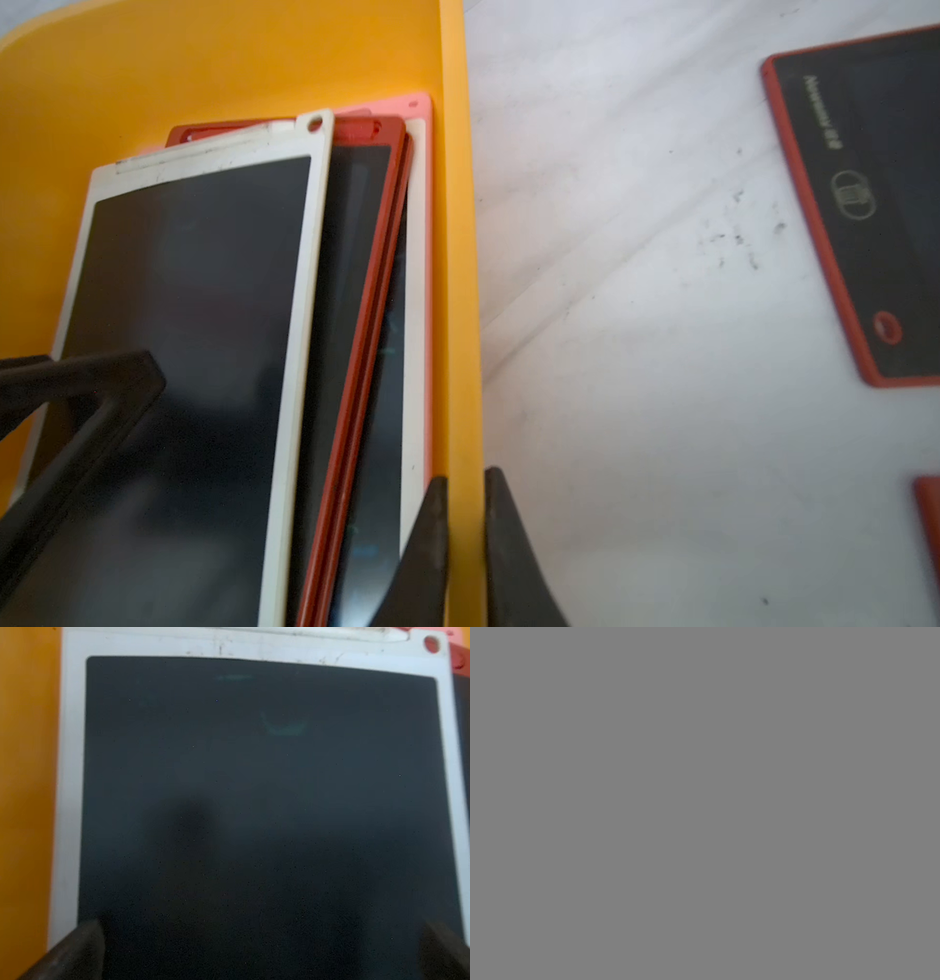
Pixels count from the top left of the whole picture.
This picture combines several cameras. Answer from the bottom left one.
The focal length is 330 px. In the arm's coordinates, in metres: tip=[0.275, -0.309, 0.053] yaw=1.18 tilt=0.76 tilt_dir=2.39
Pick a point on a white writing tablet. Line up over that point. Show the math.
White writing tablet: at (255, 774)
Spot straight below the gripper: (254, 932)
Gap right in the image ≈ 0.001 m
Gap up in the image ≈ 0.048 m
Image right, in the arm's axes = (cos(yaw), sin(yaw)) = (cos(1.18), sin(1.18)) = (0.381, 0.925)
Image up, in the arm's axes = (-sin(yaw), cos(yaw)) = (-0.925, 0.381)
Move = gap right × image right + gap up × image up = 0.001 × (0.381, 0.925) + 0.048 × (-0.925, 0.381) = (-0.044, 0.019) m
New position = tip + move = (0.275, -0.309) + (-0.044, 0.019) = (0.231, -0.290) m
Distance to move = √((-0.044)² + 0.019²) = 0.048 m
Lined up before moving (within 0.02 m)? 0.048 ≥ 0.02, so no
